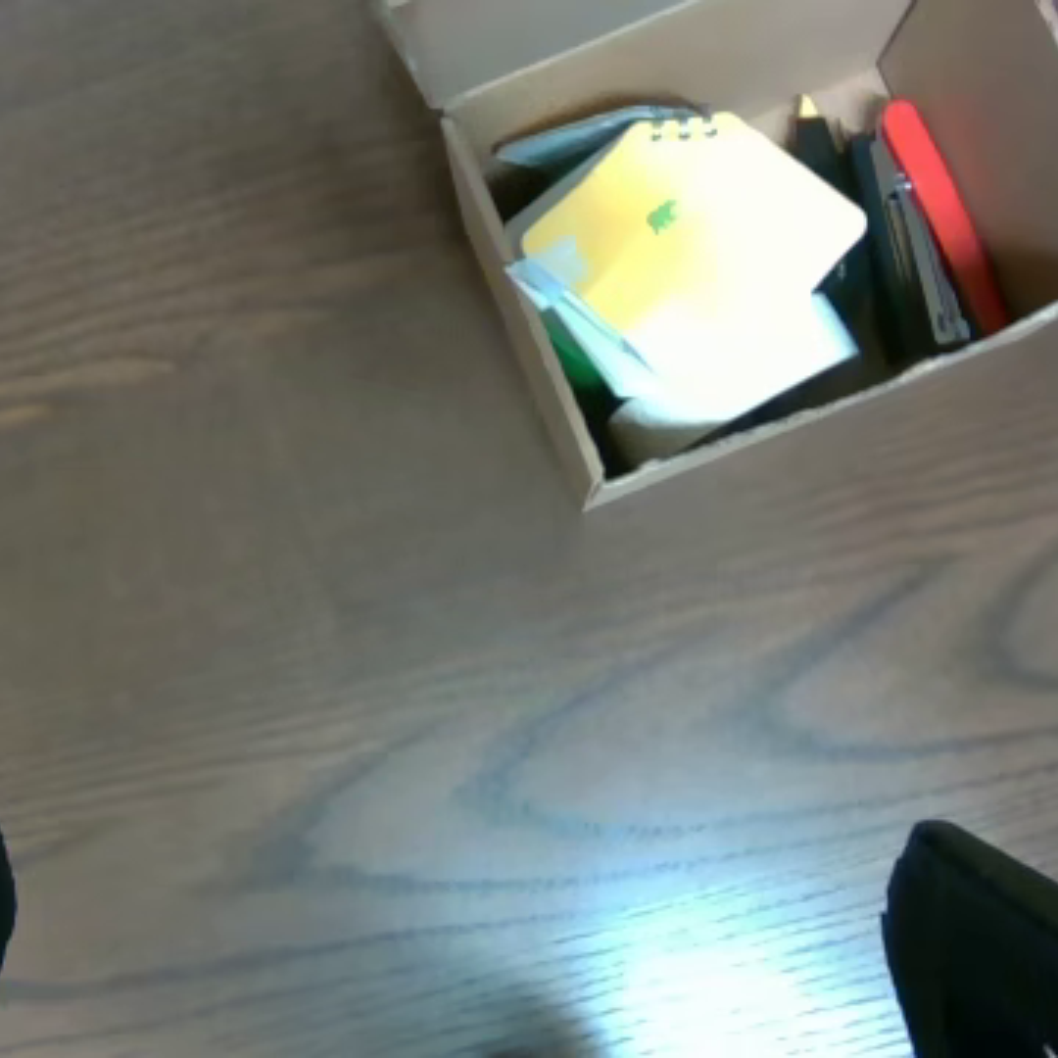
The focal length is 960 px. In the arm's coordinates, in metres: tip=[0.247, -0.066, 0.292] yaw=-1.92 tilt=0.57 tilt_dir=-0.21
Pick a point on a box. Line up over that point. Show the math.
Box: at (524, 63)
Going straight down, the gripper lands at: (502, 690)
Offset right in the image ≈ 0.009 m
Offset up in the image ≈ 0.211 m
Image right, in the arm's axes = (cos(yaw), sin(yaw)) = (cos(-1.92), sin(-1.92)) = (-0.342, -0.940)
Image up, in the arm's axes = (-sin(yaw), cos(yaw)) = (0.940, -0.342)
Move = offset right × image right + offset up × image up = 0.009 × (-0.342, -0.940) + 0.211 × (0.940, -0.342) = (0.195, -0.081) m
Goal = tip + move = (0.247, -0.066) + (0.195, -0.081) = (0.442, -0.147) m
Distance to move = √(0.195² + (-0.081)²) = 0.211 m
Lined up to begin with (within 0.02 m)? 0.211 ≥ 0.02, so no
